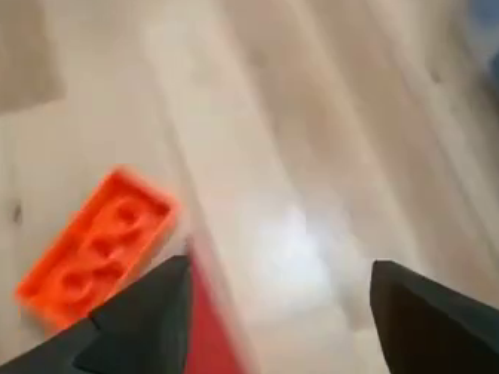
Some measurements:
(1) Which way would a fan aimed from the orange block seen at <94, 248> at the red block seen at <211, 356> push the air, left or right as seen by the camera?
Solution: right
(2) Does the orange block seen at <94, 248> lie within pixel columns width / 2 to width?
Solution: no
